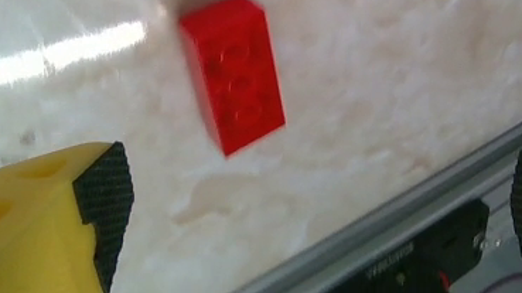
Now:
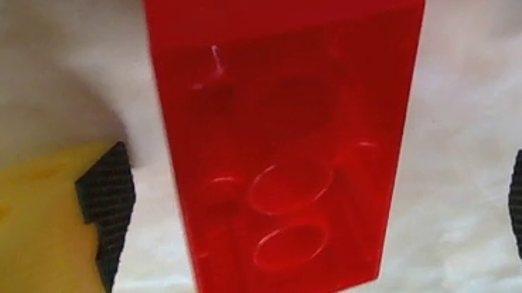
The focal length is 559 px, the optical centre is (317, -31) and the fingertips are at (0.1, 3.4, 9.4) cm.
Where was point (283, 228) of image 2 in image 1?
[243, 108]
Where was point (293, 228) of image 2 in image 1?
[246, 107]
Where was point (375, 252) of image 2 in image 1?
[279, 110]
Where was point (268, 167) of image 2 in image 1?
[232, 79]
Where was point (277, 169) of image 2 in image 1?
[233, 79]
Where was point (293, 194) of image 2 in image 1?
[241, 89]
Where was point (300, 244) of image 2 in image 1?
[250, 113]
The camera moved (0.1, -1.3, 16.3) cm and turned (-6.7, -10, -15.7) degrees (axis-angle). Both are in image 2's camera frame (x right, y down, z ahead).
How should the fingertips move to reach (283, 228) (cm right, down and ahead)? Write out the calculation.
Match in image 1: (243, 108)
Lens distortion: small
With the camera's turn undone = (243, 108) rotated by (6.7, 10, 15.7) degrees = (315, 28)
Disparity in y = 28 - 228 = -200 px
Pixels from centre = 28 - (-31) = 59 px
Depth = (focal length * move down - pixels from centre * move ahead) / disparity = (559 * (-1.3) - 59 * 16.3) / (-200) = (-726.7 - 961.7) / (-200) = -1688.4 / (-200) = 8.4 cm
Right of the camera = (x - centre x) * depth / focal length = (283 - 317) * 8.4 / 559 = -0.5 cm
Down from the camera = (y - centre y) * depth / focal length = (228 - (-31)) * 8.4 / 559 = 3.9 cm
From the fingertips = (right, down, depth) - fingertips = (-0.5, 3.9, 8.4) - (0.1, 3.4, 9.4) = (-0.6, 0.5, -1.0) cm
Between the fingers? yes
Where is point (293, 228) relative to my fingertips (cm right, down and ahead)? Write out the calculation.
Match in image 1: (246, 107)
Lens distortion: small
With the camera's turn undone = (246, 107) rotated by (6.7, 10, 15.7) degrees = (318, 28)
Disparity in y = 28 - 228 = -200 px
Pixels from centre = 28 - (-31) = 59 px
Depth = (focal length * move down - pixels from centre * move ahead) / disparity = (559 * (-1.3) - 59 * 16.3) / (-200) = (-726.7 - 961.7) / (-200) = -1688.4 / (-200) = 8.4 cm
Right of the camera = (x - centre x) * depth / focal length = (293 - 317) * 8.4 / 559 = -0.4 cm
Down from the camera = (y - centre y) * depth / focal length = (228 - (-31)) * 8.4 / 559 = 3.9 cm
From the fingertips = (right, down, depth) - fingertips = (-0.4, 3.9, 8.4) - (0.1, 3.4, 9.4) = (-0.5, 0.5, -1.0) cm
Between the fingers? yes
